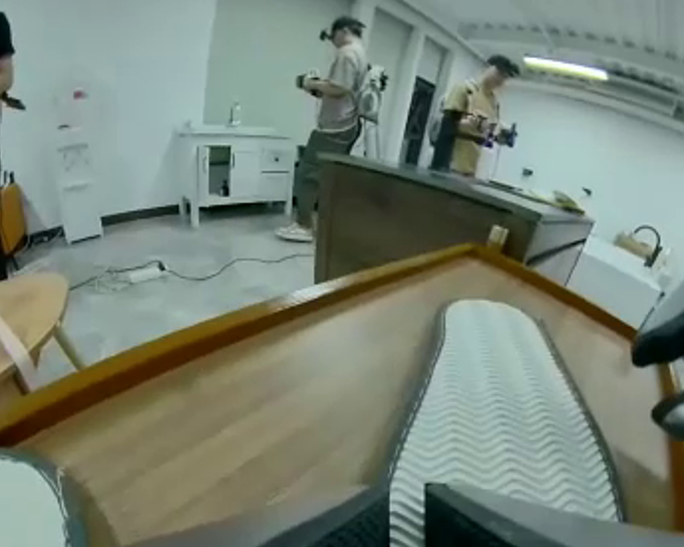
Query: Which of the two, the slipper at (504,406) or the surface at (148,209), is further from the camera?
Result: the surface at (148,209)
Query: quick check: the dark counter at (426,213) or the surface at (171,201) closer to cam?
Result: the dark counter at (426,213)
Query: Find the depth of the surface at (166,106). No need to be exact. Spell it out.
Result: two hundred forty-five centimetres
